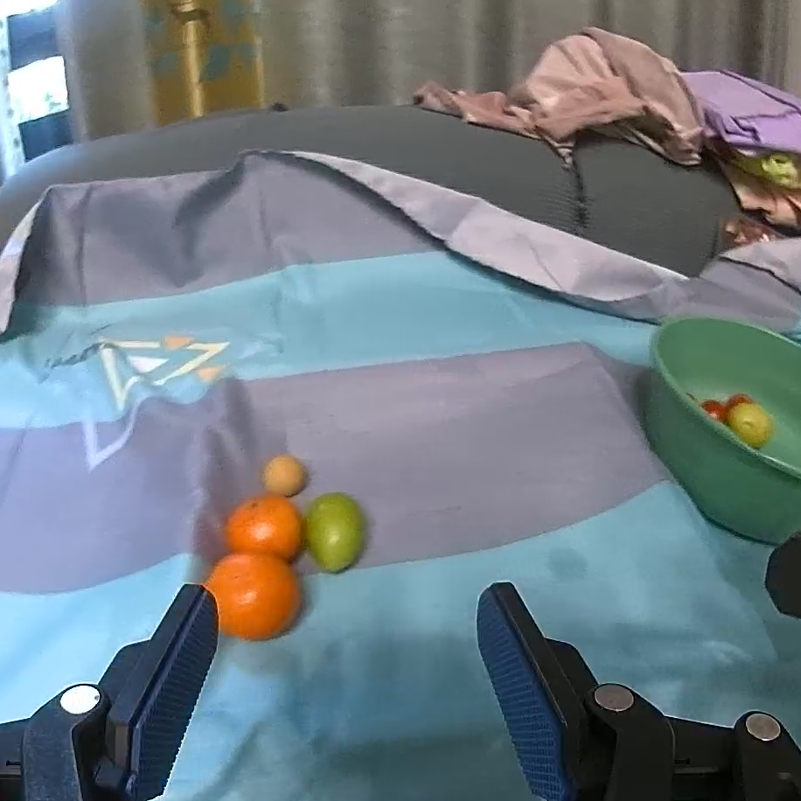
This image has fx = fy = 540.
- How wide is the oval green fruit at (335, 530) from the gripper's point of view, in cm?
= 3.4
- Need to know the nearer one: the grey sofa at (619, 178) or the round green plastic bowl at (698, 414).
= round green plastic bowl
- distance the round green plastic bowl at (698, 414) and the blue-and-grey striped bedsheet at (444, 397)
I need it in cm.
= 18.0
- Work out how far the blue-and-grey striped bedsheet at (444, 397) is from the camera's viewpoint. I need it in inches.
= 15.2
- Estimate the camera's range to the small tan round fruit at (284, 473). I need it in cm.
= 32.9
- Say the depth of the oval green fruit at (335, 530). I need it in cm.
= 28.1
